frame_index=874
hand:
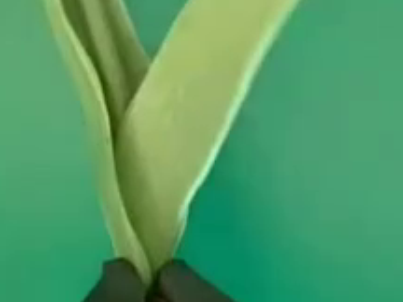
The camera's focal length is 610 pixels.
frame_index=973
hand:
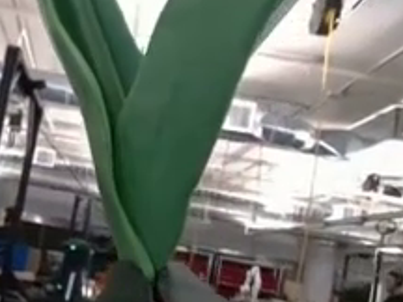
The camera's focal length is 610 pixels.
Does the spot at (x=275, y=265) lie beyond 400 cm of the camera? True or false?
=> True
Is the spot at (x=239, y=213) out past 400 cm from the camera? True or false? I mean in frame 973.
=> True
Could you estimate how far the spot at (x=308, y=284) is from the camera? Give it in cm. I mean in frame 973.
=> 543.2 cm
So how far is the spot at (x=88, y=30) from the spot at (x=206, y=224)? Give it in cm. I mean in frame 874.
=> 5.1 cm
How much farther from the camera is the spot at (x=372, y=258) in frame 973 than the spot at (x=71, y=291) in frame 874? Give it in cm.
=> 533.6 cm
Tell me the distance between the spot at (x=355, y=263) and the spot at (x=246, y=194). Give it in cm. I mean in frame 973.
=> 107.6 cm
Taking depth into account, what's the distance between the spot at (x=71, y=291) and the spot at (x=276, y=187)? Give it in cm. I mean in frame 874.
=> 5.3 cm
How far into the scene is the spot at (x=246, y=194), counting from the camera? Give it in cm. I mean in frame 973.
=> 564.9 cm
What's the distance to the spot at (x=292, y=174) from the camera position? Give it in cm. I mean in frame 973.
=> 571.0 cm
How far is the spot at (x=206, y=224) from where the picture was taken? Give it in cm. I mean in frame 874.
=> 13.7 cm
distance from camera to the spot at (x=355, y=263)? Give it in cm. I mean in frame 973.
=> 547.4 cm
